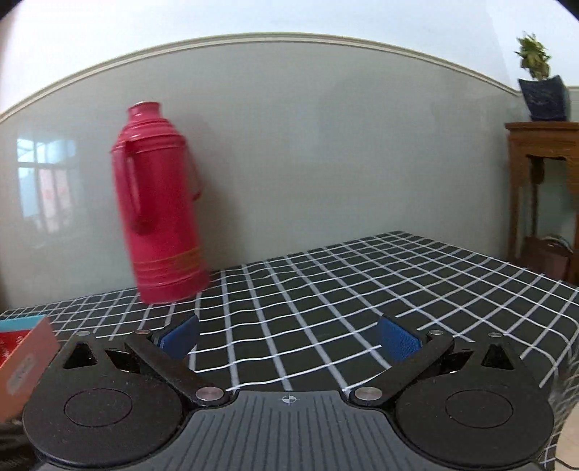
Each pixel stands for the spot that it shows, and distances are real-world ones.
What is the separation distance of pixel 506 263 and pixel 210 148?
622 millimetres

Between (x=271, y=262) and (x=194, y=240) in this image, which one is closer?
(x=194, y=240)

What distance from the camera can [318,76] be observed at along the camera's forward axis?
0.556 metres

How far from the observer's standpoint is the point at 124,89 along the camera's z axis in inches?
17.47

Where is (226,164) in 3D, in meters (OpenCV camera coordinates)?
(-0.133, -0.183, 0.546)

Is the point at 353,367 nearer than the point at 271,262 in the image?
Yes

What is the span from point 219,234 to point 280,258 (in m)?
0.143

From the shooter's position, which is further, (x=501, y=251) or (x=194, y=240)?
(x=501, y=251)

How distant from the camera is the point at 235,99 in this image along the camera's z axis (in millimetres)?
520

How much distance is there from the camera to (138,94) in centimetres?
45.7

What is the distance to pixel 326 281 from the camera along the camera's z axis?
43.9 cm

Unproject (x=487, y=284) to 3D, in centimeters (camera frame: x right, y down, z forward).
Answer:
(29.2, 4.9, 32.0)

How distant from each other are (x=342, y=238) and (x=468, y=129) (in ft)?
2.033

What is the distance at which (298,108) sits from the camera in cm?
56.0

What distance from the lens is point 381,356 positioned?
0.240 metres

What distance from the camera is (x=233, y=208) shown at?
1.862 feet

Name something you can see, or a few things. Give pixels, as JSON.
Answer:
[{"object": "wooden stand", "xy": [539, 178]}, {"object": "potted plant", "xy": [539, 87]}]

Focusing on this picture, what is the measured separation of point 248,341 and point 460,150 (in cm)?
85.4
